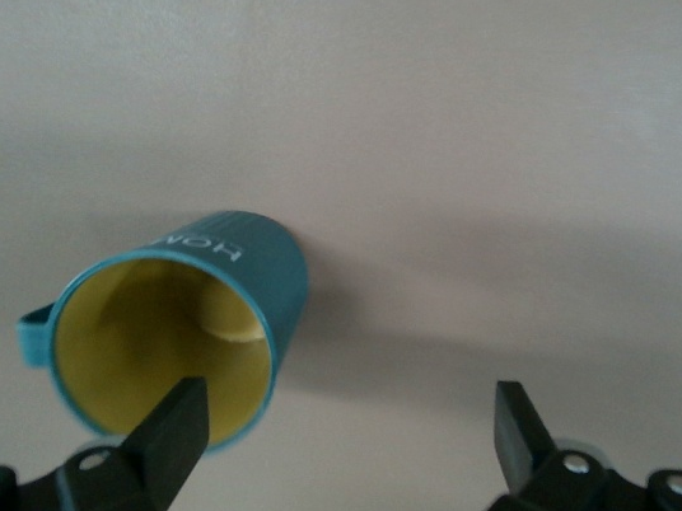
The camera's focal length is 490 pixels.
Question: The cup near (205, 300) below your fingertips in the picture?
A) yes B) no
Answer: B)

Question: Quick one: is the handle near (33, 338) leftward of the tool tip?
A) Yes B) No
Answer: A)

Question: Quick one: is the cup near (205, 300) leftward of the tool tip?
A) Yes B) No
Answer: A)

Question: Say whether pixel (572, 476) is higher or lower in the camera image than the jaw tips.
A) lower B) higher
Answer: A)

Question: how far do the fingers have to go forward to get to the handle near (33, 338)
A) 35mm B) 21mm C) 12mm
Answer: A)

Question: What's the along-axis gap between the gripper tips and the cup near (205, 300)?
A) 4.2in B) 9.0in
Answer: A)

